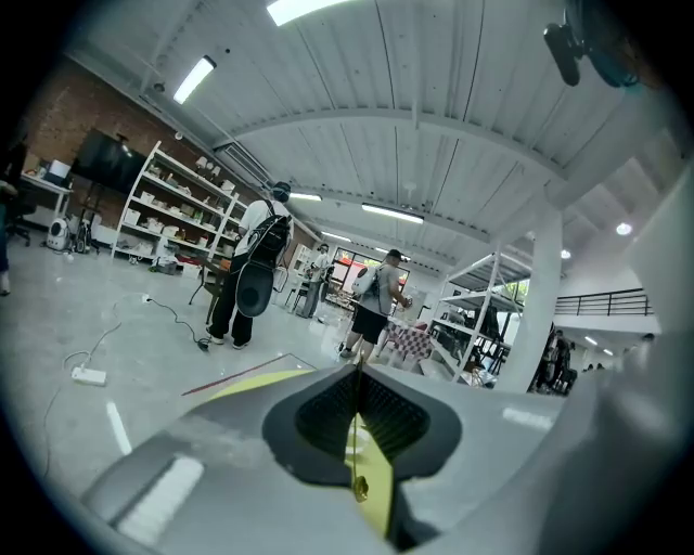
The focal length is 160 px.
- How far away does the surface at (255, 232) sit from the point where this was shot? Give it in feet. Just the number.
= 4
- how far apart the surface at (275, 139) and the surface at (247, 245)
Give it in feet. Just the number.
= 7
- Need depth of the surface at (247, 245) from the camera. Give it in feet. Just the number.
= 4
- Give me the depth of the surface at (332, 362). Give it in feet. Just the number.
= 6
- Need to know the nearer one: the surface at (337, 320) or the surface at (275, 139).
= surface at (275, 139)
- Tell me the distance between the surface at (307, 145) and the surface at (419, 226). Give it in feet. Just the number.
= 9
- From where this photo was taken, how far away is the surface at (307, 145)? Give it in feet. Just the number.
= 7
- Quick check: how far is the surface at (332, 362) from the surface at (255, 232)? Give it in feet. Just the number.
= 5
